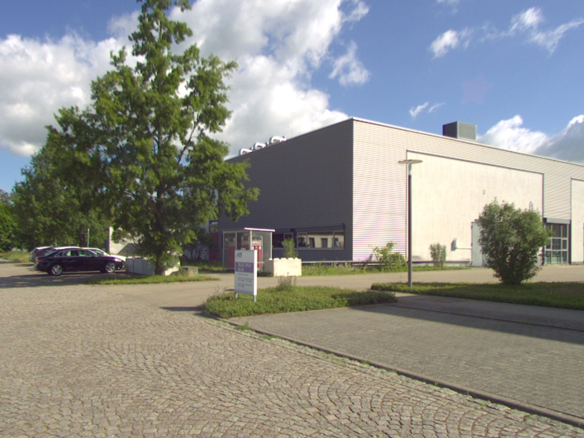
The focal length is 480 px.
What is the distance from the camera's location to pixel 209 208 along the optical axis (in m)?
20.7

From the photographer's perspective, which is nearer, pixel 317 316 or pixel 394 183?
pixel 317 316

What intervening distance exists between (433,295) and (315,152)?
18.7 meters

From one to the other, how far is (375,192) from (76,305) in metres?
20.8

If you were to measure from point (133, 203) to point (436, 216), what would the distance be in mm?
21400

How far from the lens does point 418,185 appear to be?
3162 cm

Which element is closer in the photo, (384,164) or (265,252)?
(265,252)

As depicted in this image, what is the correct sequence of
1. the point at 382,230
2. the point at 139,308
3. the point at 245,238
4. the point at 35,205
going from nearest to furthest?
the point at 139,308
the point at 245,238
the point at 382,230
the point at 35,205

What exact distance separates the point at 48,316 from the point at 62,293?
547 centimetres

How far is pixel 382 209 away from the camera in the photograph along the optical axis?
2960 cm

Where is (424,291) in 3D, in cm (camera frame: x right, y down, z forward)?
(394, 211, 1459)

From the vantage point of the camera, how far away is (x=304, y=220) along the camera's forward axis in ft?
103

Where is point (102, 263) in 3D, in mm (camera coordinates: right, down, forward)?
(-10606, 2390, 25874)

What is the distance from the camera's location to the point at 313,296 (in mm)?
11351

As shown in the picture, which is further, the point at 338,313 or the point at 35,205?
the point at 35,205

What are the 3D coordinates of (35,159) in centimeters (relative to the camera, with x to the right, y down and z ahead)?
(-2328, -527, 4191)

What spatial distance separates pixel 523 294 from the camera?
1233 centimetres

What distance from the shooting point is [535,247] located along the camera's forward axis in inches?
638

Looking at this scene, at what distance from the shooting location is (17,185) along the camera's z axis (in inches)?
1596

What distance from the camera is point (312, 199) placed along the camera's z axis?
3089 centimetres

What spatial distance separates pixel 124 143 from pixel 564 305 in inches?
589

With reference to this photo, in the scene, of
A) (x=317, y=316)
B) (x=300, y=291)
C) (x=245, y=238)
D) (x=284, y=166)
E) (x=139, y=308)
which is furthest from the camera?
(x=284, y=166)

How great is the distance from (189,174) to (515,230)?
38.9ft
